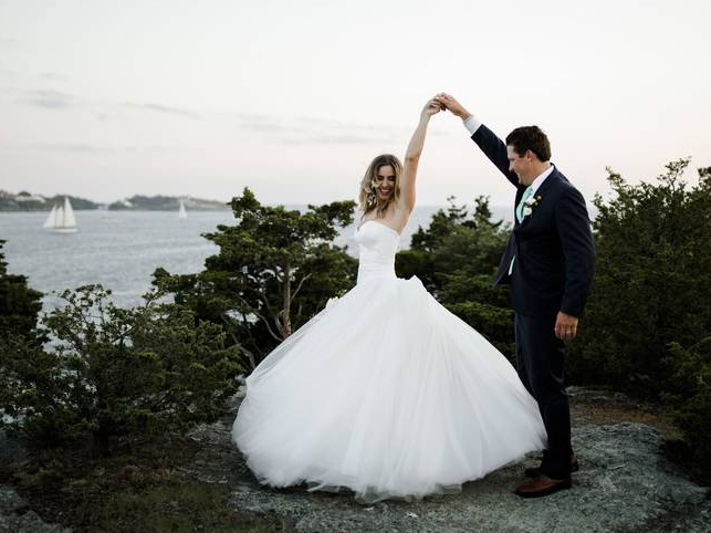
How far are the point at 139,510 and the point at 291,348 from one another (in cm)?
187

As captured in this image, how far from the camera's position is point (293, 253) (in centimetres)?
1297

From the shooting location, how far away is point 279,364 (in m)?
5.74

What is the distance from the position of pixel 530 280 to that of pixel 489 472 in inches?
65.5

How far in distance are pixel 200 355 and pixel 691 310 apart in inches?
251

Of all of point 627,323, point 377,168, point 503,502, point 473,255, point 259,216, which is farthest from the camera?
point 473,255

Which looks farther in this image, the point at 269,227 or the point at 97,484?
the point at 269,227

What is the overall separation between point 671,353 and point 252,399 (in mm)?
5233

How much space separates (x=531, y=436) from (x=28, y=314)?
1383 cm

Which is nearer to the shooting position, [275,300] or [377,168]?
[377,168]

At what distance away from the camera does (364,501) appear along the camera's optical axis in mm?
4735

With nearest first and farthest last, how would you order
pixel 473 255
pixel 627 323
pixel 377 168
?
pixel 377 168, pixel 627 323, pixel 473 255

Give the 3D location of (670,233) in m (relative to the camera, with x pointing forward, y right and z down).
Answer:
(8.98, 4.96, -0.51)

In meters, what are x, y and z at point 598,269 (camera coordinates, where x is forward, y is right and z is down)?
(9.30, 3.90, 0.05)

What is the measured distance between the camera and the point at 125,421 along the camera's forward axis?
5825mm

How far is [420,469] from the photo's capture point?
4689 mm

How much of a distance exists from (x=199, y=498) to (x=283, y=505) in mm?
630

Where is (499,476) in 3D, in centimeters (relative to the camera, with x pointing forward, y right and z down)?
(529, 127, 185)

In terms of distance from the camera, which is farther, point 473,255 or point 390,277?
point 473,255

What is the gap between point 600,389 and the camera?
8.86m

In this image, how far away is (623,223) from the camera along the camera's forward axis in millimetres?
9234

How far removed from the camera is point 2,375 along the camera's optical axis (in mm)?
6001

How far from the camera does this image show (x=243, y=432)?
5586 mm
